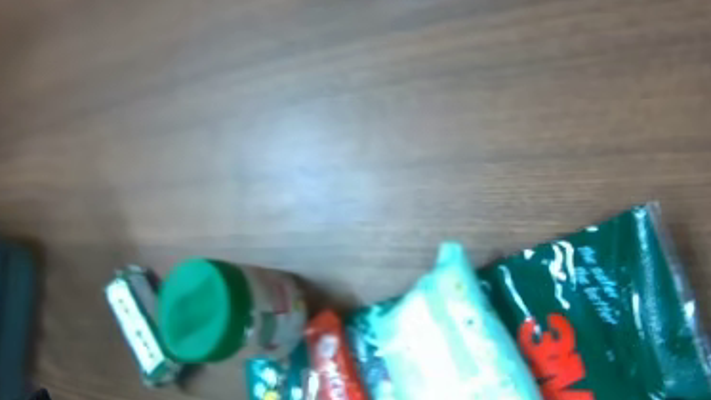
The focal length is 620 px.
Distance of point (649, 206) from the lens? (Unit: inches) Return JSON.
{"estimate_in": 12.3}
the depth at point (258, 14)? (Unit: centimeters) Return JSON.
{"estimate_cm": 52.4}
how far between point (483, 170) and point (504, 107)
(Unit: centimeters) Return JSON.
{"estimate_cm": 4.2}
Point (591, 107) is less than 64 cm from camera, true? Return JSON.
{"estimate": true}
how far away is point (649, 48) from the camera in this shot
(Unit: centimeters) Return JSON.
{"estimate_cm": 34.8}
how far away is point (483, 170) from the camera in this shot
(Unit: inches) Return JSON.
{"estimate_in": 15.3}
